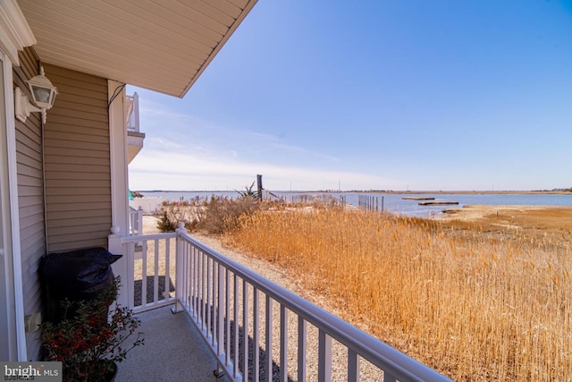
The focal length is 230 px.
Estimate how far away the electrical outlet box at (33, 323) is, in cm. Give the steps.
Opposite edges: (33, 312), (33, 332)
Real span ≈ 12.8 cm
Span in the image = 332 − 312 = 20 px
Depth = focal length × real span ÷ span in the image = 230 × 12.8 ÷ 20 = 147.2 cm
